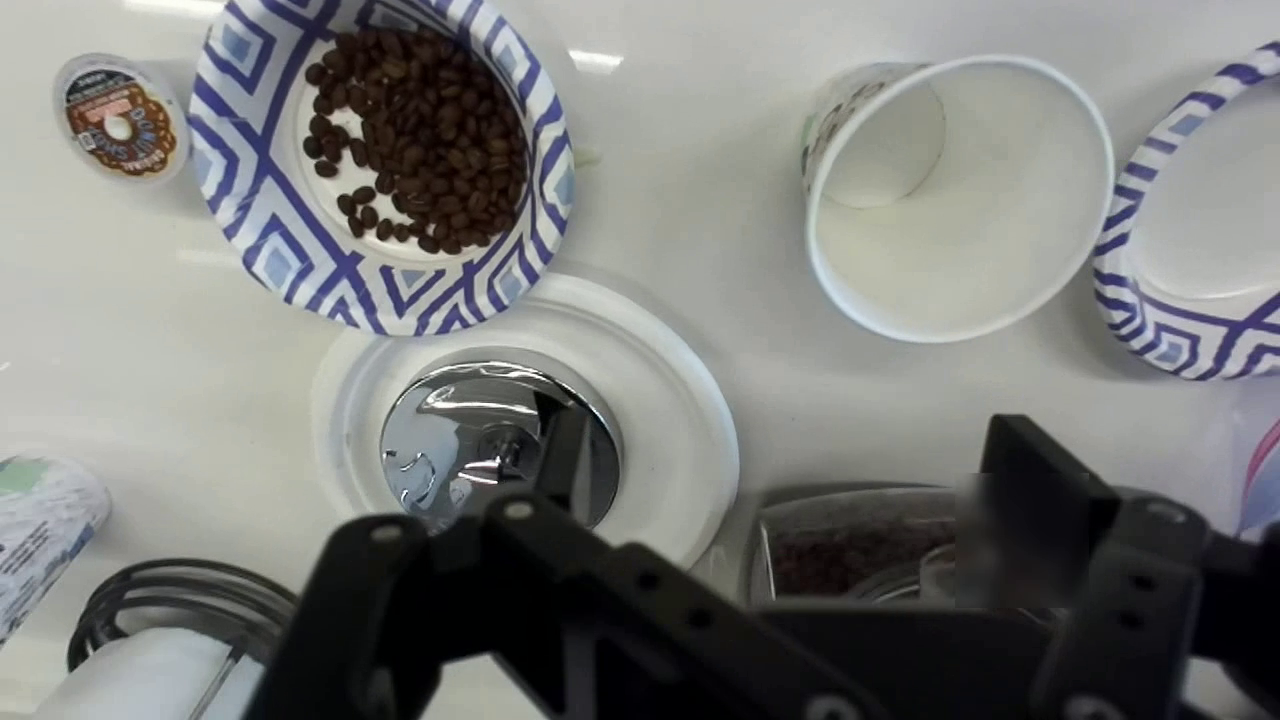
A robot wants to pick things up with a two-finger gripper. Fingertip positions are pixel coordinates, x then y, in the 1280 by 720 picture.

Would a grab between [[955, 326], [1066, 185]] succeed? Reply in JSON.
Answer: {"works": false, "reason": "slips"}

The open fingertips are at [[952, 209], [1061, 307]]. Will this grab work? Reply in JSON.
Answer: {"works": true}

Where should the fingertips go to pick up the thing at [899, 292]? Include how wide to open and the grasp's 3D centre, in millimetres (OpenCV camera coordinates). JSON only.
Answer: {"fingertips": [[771, 167], [839, 170]], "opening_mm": 22, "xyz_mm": [52, -63, 239]}

